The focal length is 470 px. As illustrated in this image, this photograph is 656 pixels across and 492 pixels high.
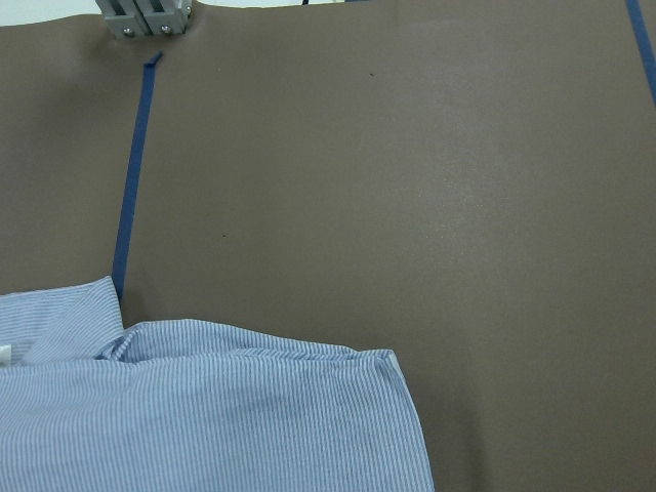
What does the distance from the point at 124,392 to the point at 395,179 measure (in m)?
0.23

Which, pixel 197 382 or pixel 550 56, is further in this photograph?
pixel 550 56

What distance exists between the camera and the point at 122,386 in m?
0.30

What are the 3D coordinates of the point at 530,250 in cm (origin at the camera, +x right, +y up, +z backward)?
(13.5, -0.4, -31.9)

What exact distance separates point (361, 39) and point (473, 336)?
10.07 inches

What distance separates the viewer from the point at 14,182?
368 millimetres

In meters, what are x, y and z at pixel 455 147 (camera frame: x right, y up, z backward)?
(0.094, 0.072, -0.352)

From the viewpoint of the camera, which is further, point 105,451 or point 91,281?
point 91,281

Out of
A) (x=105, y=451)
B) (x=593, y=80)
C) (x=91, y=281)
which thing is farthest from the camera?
(x=593, y=80)

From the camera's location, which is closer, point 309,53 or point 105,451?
point 105,451

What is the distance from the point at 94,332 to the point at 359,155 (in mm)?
222

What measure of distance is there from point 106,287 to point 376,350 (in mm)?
189

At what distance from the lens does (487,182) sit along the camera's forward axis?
33.9 cm

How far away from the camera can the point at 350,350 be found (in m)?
0.30

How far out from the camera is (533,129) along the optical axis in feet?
1.16

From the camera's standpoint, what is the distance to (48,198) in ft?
1.19

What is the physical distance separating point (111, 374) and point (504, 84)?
352 millimetres

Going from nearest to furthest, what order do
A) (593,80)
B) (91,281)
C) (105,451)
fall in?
1. (105,451)
2. (91,281)
3. (593,80)

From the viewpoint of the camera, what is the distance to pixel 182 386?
30.1 centimetres

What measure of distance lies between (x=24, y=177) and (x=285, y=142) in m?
0.21

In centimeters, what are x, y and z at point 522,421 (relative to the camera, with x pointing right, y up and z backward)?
(11.5, -10.6, -28.2)

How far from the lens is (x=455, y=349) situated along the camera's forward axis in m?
0.30

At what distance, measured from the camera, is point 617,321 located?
0.980 feet
